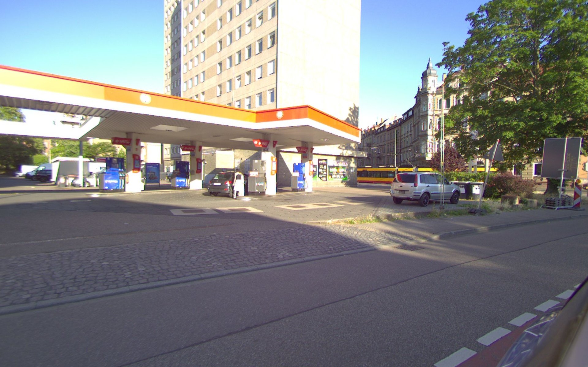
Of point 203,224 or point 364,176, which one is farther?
point 364,176

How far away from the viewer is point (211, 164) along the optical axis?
35.7 metres

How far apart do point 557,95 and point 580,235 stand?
14.6m

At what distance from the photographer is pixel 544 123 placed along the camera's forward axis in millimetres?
20266

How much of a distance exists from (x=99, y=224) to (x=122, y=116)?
684 centimetres

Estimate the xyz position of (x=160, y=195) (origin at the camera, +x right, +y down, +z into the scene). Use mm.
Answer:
(-7212, 855, 16923)

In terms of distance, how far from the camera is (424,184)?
539 inches

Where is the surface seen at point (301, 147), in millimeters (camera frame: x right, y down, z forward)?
(778, -2156, 21113)

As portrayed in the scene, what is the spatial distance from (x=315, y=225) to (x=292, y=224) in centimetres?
65

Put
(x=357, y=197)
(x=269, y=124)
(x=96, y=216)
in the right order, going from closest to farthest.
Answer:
(x=96, y=216)
(x=269, y=124)
(x=357, y=197)

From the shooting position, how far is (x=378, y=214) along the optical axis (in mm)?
10057

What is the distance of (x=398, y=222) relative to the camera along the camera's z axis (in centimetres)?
948

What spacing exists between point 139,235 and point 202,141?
16.9m

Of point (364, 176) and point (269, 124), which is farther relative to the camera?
point (364, 176)

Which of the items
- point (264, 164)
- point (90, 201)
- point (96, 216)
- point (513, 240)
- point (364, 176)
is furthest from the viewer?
point (364, 176)

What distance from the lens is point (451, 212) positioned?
1175cm

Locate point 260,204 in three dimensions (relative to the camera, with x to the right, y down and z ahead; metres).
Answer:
(-1.35, 1.07, 13.84)

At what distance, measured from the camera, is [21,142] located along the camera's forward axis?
261ft

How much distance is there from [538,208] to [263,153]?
45.9ft

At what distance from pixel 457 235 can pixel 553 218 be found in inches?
254

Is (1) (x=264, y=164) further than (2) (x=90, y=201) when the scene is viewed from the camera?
Yes

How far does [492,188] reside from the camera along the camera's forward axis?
1770 centimetres

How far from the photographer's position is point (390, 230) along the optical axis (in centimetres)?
845
